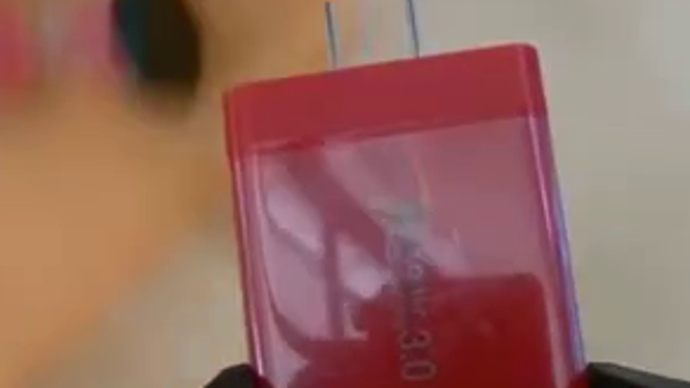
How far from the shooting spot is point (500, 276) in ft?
0.327

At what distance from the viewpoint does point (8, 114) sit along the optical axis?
28.7cm

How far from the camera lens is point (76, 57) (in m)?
0.281

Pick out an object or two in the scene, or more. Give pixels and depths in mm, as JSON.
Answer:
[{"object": "red charger block", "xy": [410, 255], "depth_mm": 102}]

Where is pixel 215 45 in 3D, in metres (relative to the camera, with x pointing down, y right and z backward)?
(-0.050, -0.044, -0.270)

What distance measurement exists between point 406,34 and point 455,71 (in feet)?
0.508

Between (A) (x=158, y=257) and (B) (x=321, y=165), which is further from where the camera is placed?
(A) (x=158, y=257)

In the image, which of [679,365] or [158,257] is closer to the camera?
[679,365]

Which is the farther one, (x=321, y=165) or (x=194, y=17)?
(x=194, y=17)

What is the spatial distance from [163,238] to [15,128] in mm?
71

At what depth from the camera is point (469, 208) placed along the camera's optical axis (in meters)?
0.102

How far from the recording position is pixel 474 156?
10.4 centimetres

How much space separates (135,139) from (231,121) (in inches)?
6.91

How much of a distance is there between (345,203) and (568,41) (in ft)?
0.543

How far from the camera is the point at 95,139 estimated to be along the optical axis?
27.9 cm

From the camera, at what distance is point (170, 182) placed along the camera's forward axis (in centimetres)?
27.2

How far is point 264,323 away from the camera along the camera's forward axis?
0.339 ft

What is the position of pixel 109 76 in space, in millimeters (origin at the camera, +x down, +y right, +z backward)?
(-41, -83, -278)
